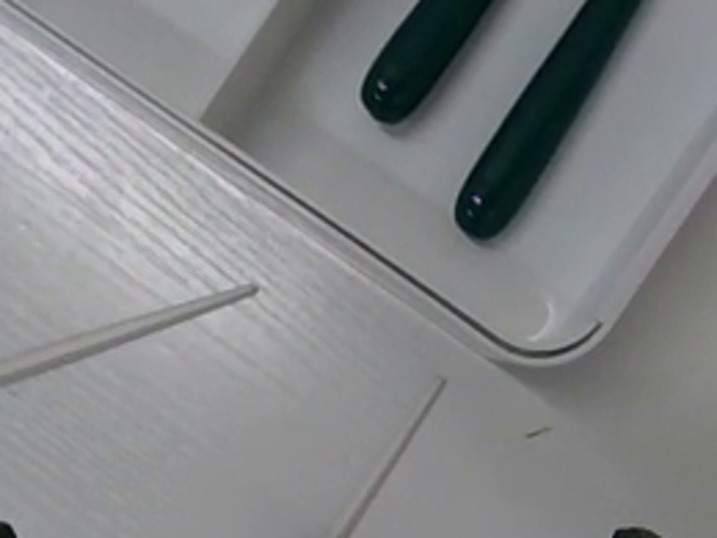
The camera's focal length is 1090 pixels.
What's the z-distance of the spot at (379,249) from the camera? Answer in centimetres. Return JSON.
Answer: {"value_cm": 28.1}
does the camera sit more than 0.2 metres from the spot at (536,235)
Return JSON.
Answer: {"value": true}
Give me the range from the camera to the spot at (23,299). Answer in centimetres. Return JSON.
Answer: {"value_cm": 29.0}
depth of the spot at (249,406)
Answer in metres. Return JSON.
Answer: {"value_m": 0.284}
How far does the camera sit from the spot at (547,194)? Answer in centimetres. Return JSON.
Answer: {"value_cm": 28.1}
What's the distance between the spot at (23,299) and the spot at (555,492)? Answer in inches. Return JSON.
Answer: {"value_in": 5.9}
